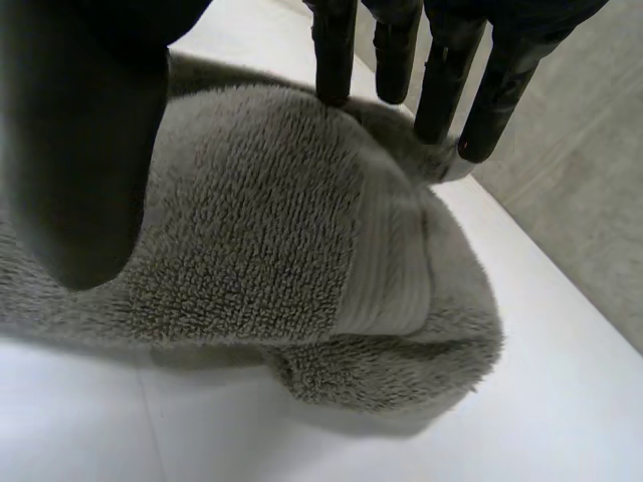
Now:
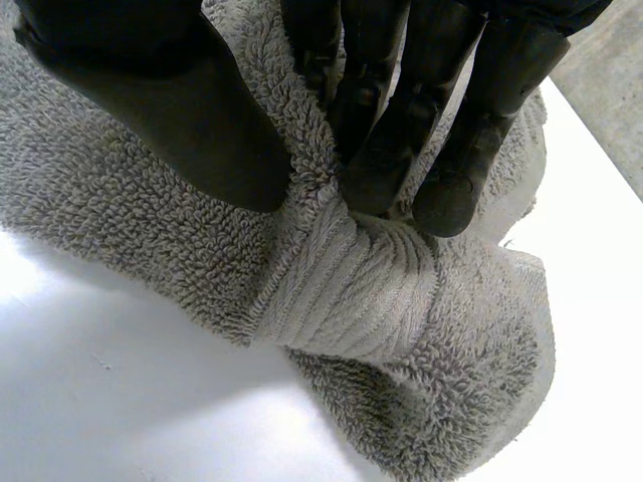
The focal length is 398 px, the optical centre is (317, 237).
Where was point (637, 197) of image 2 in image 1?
[635, 351]
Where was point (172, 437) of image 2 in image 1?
out of view
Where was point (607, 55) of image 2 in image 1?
[562, 192]
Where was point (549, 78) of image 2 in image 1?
[506, 215]
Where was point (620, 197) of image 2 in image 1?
[617, 357]
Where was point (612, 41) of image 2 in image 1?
[564, 178]
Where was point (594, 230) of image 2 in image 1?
[601, 418]
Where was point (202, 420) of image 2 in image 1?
out of view
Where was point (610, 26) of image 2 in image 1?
[558, 164]
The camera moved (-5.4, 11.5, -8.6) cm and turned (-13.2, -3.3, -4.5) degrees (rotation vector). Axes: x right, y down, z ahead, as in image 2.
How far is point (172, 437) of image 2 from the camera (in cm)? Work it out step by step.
In image 1: out of view, so can't triangulate
Depth ≈ 24.3 cm
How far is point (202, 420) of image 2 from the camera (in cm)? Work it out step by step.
In image 1: out of view, so can't triangulate
Depth ≈ 25.2 cm
